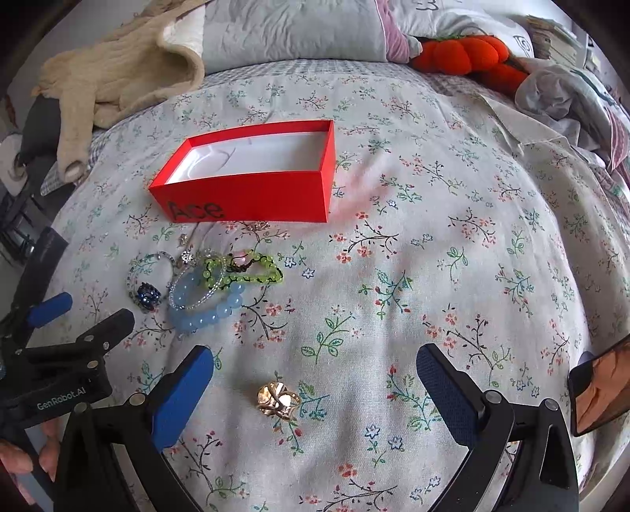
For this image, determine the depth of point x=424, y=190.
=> 22.6 cm
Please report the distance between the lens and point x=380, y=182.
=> 23.6 cm
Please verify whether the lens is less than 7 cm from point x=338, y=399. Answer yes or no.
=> no
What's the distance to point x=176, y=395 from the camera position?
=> 6.9 cm
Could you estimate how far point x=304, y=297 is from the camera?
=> 17.8 cm
